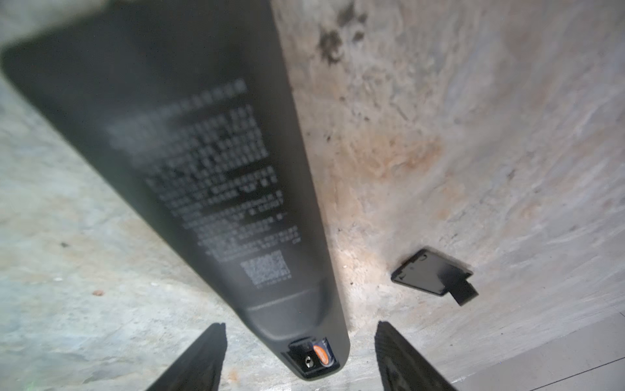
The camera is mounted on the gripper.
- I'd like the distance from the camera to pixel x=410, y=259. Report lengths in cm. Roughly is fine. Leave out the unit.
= 11
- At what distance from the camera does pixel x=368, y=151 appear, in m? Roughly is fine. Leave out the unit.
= 0.07
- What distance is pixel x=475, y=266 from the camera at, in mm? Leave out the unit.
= 134
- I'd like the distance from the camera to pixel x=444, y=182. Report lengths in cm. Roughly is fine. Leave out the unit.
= 8
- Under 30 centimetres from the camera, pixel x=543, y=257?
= yep
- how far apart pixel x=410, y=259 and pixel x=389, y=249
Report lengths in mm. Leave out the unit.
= 17
